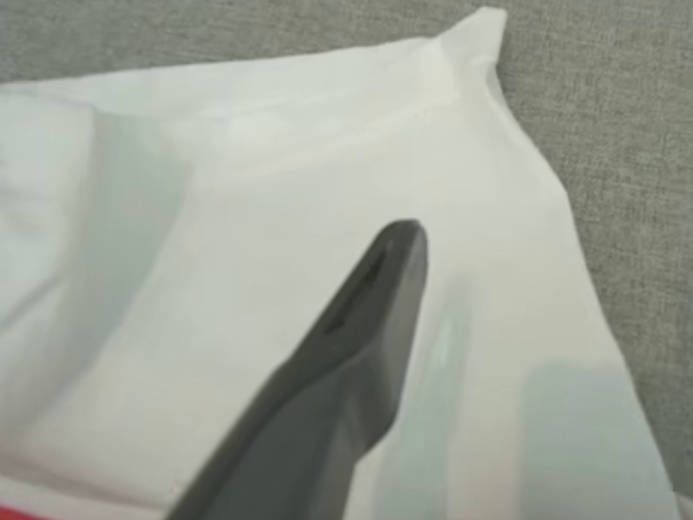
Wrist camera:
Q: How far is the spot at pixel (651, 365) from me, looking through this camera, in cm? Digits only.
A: 14.6
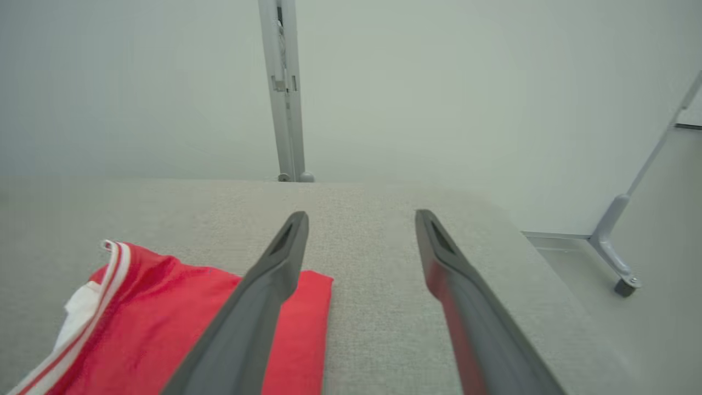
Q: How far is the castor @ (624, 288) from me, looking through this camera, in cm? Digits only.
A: 76.7
